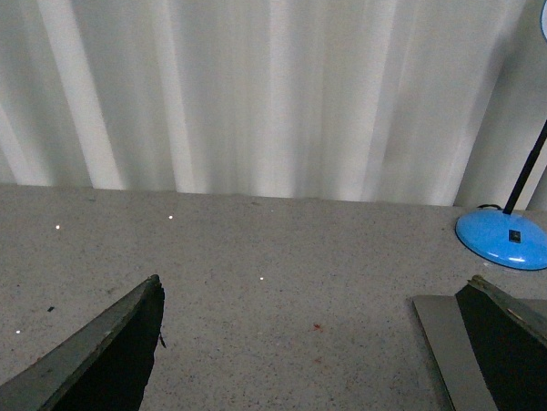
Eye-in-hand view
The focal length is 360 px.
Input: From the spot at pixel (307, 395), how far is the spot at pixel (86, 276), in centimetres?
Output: 30.8
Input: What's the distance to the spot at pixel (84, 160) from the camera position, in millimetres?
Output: 652
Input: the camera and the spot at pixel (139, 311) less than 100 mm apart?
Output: Yes.
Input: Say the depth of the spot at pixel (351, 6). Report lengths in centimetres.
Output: 49.0
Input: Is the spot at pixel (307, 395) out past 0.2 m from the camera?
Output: Yes.
